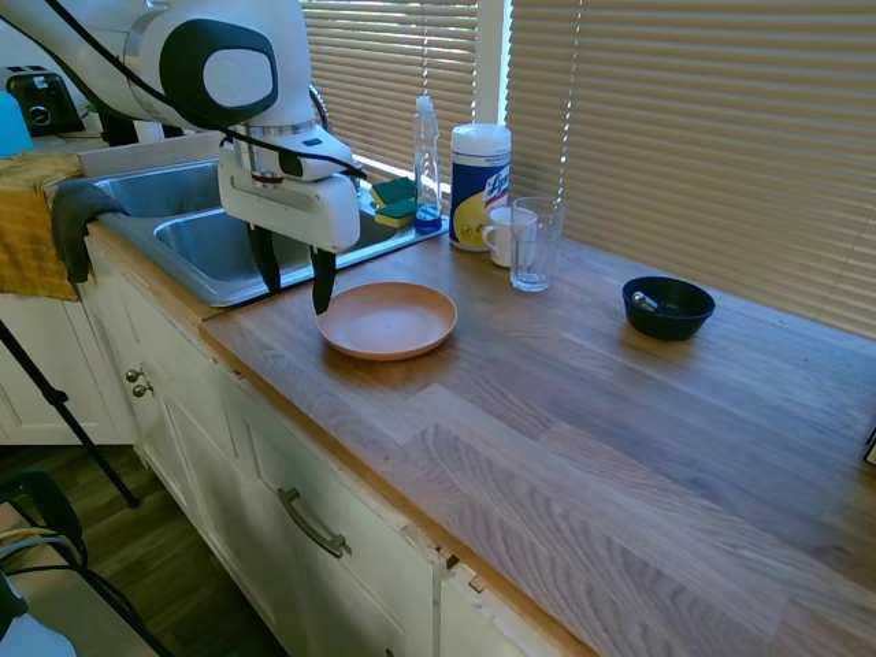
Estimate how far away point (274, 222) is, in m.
0.610
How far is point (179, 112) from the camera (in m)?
0.445
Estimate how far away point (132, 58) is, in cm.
43.5
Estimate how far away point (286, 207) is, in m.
0.587
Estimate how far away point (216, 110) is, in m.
0.448
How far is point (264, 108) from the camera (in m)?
0.489
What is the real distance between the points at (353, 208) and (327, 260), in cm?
7.8
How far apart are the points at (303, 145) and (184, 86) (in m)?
0.129
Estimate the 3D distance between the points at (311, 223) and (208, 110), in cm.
15.6
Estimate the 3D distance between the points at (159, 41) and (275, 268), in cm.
30.3
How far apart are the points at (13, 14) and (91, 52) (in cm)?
5.5
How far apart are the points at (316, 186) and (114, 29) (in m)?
0.203
